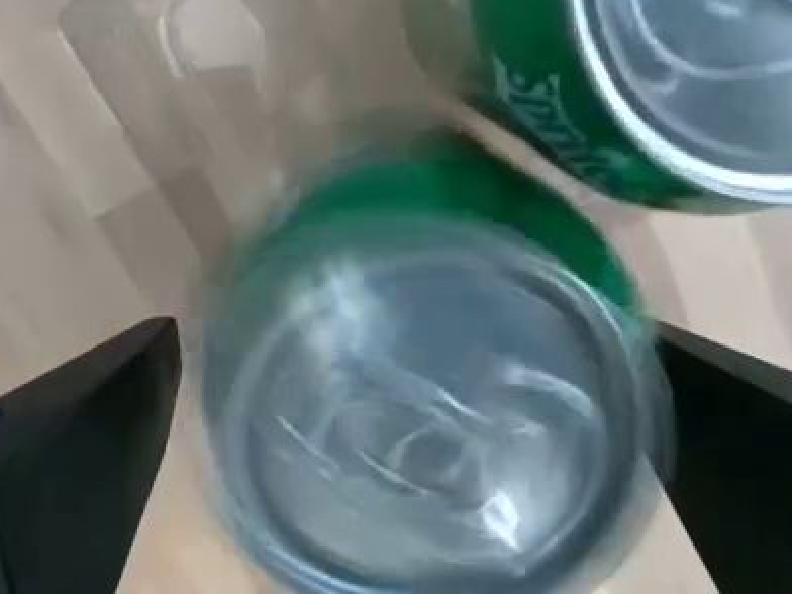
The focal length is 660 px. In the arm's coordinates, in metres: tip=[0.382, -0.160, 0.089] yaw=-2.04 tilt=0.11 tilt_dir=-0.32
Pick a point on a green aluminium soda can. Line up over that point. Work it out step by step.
Green aluminium soda can: pixel (437, 397)
Spot straight below the gripper: (408, 343)
Error right in the image ≈ 0.002 m
Error up in the image ≈ 0.003 m
Image right, in the arm's axes = (cos(yaw), sin(yaw)) = (cos(-2.04), sin(-2.04)) = (-0.452, -0.892)
Image up, in the arm's axes = (-sin(yaw), cos(yaw)) = (0.892, -0.452)
Move = error right · image right + error up · image up = 0.002 · (-0.452, -0.892) + 0.003 · (0.892, -0.452) = (0.002, -0.003) m
Goal = tip + move = (0.382, -0.160) + (0.002, -0.003) = (0.384, -0.163) m
Distance to move = √(0.002² + (-0.003)²) = 0.004 m
Lined up before the move (within 0.02 m)? 0.004 < 0.02, so yes
